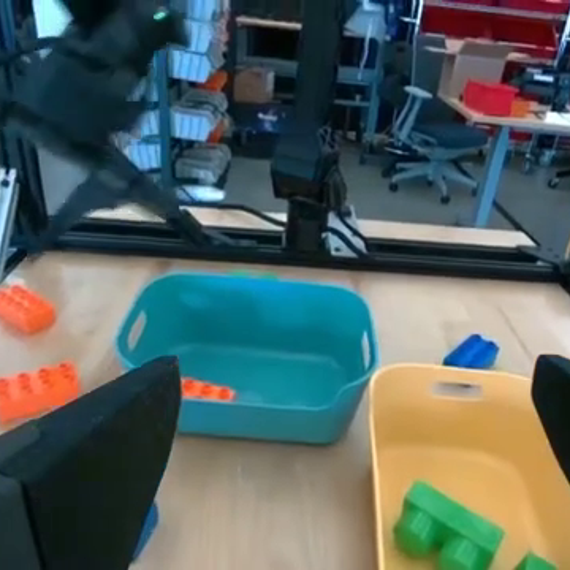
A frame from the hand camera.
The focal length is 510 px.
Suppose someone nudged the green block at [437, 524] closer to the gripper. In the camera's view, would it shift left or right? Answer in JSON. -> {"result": "left"}
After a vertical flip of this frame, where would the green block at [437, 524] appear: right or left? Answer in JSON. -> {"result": "right"}
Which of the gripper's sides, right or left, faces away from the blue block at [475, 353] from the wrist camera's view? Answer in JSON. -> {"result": "left"}
